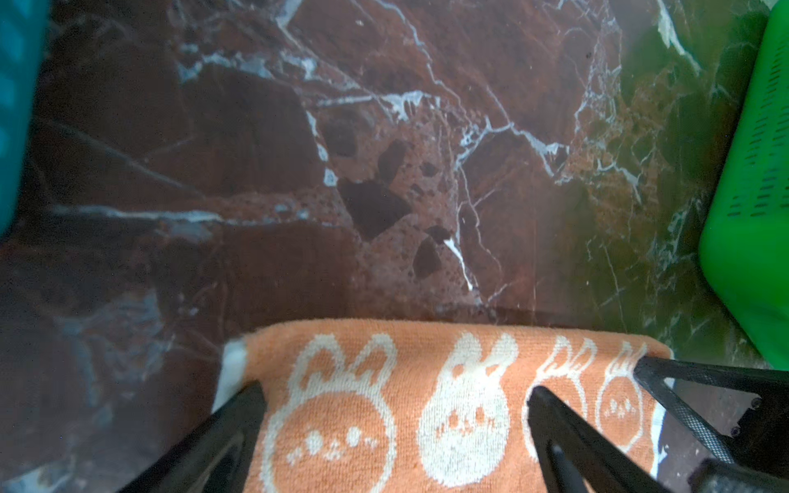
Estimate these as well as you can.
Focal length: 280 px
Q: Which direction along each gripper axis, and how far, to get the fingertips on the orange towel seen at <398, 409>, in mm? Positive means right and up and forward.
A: 3, -20, 13
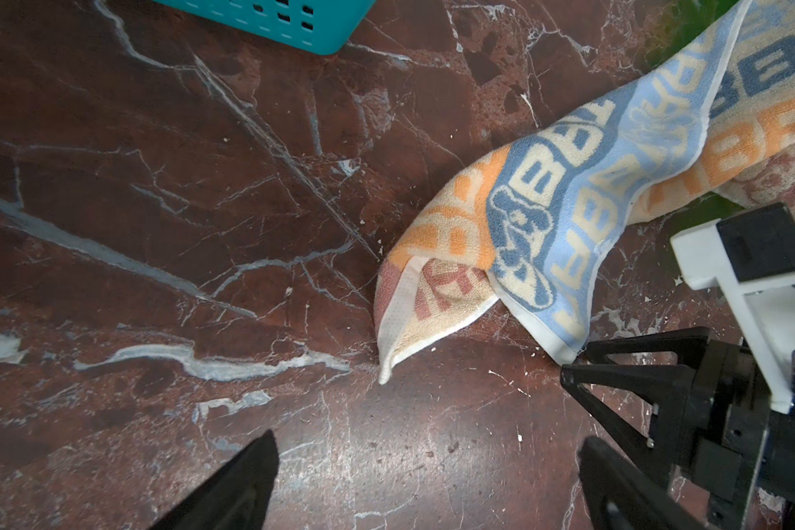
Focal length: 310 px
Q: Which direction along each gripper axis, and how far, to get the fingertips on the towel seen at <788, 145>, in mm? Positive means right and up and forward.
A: 289, 64, 199
